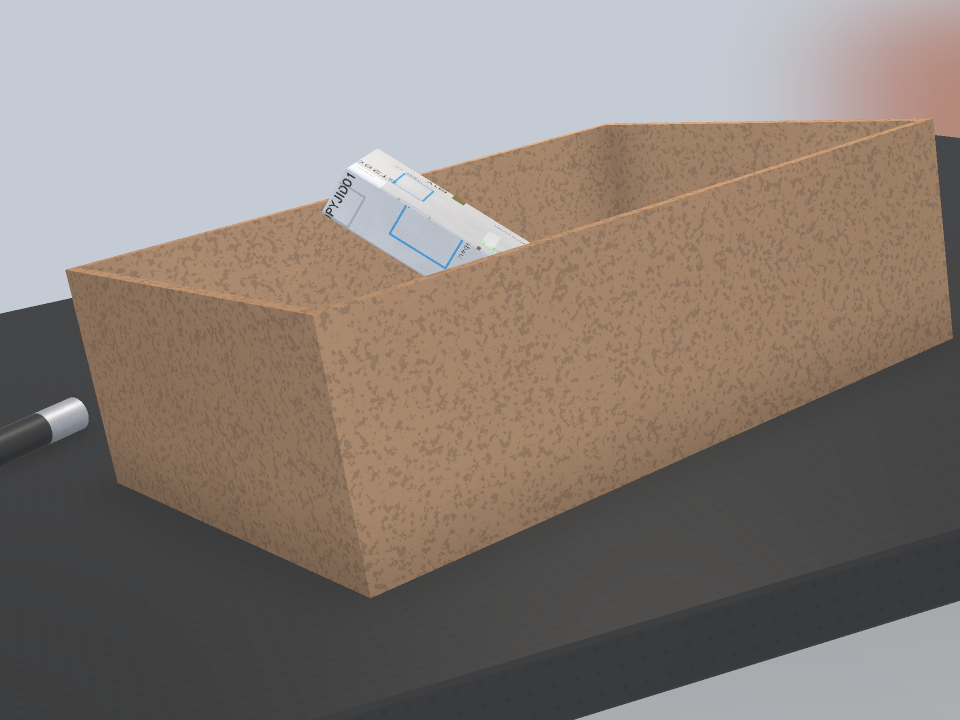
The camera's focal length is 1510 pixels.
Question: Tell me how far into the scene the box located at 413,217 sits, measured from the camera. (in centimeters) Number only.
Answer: 74.1

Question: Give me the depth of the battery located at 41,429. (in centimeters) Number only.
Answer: 90.6

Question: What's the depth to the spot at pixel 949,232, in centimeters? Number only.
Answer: 105.7

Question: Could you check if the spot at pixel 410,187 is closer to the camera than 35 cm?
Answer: No.

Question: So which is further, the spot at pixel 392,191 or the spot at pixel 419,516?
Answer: spot at pixel 392,191

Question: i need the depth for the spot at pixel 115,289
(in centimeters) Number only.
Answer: 74.2

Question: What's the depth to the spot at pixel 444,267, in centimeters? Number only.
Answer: 74.5

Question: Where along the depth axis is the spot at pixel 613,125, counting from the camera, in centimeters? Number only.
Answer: 98.3

